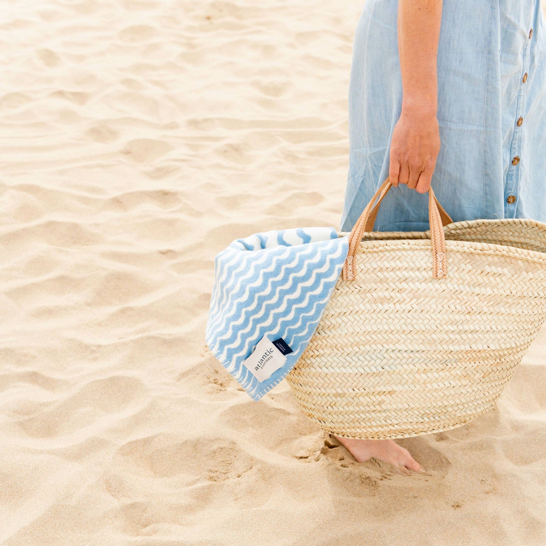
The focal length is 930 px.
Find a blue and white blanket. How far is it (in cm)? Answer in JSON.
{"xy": [271, 298], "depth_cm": 138.4}
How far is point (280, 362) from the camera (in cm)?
140.7
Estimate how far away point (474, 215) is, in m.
1.50
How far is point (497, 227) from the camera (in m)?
1.48
